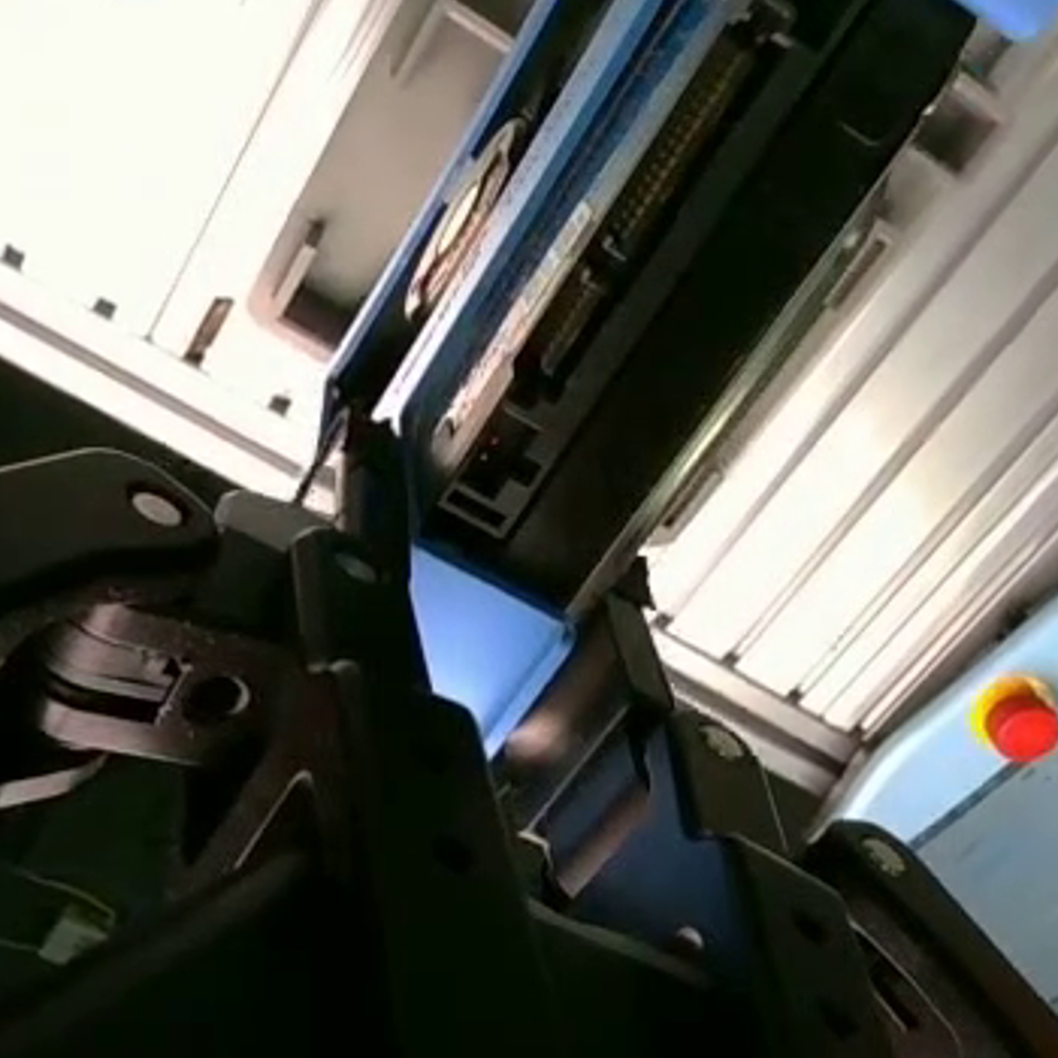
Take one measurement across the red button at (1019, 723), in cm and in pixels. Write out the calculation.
Real span ≈ 3.0 cm
Edge pixels: (997, 701), (1048, 752)
Span in pixels = √((1048 − 997)² + (752 − 701)²) = 72 px
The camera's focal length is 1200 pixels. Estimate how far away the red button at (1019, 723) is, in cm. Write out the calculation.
Depth = focal length × real span / span in pixels = 1200 × 3.0 / 72 = 50.0 cm
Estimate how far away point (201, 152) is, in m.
0.452
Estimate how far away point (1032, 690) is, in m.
0.521
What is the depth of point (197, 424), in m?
0.503
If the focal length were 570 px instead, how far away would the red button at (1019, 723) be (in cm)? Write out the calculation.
Depth = focal length × real span / span in pixels = 570 × 3.0 / 72 = 23.8 cm
